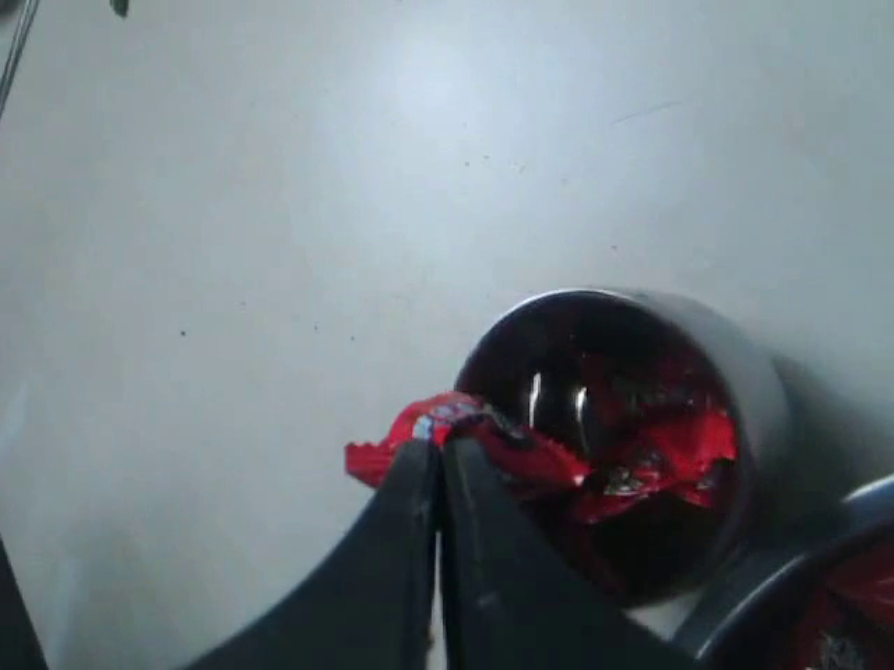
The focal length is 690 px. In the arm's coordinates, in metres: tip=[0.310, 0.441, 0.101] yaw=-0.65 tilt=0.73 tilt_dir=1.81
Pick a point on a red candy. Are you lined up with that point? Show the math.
Red candy: at (421, 432)
Going straight down, the gripper lands at: (607, 444)
Gap right in the image: about -0.002 m
Gap up in the image: about 0.010 m
Image right, in the arm's axes = (cos(yaw), sin(yaw)) = (cos(-0.65), sin(-0.65)) = (0.796, -0.605)
Image up, in the arm's axes = (-sin(yaw), cos(yaw)) = (0.605, 0.796)
Move = gap right * image right + gap up * image up = -0.002 * (0.796, -0.605) + 0.010 * (0.605, 0.796) = (0.004, 0.009) m
Goal = tip + move = (0.310, 0.441) + (0.004, 0.009) = (0.314, 0.450) m
Distance to move = sqrt(0.004^2 + 0.009^2) = 0.010 m
Lined up (within 0.02 m)? 0.010 < 0.02, so yes
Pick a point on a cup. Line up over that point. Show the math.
Cup: at (748, 366)
Going straight down, the gripper lands at: (607, 444)
Gap right in the image: about 0.039 m
Gap up in the image: about 0.022 m
Image right, in the arm's axes = (cos(yaw), sin(yaw)) = (cos(-0.65), sin(-0.65)) = (0.796, -0.605)
Image up, in the arm's axes = (-sin(yaw), cos(yaw)) = (0.605, 0.796)
Move = gap right * image right + gap up * image up = 0.039 * (0.796, -0.605) + 0.022 * (0.605, 0.796) = (0.044, -0.006) m
Goal = tip + move = (0.310, 0.441) + (0.044, -0.006) = (0.354, 0.435) m
Distance to move = sqrt(0.044^2 + (-0.006)^2) = 0.044 m
Lined up before moving (within 0.02 m)? 0.044 >= 0.02, so no
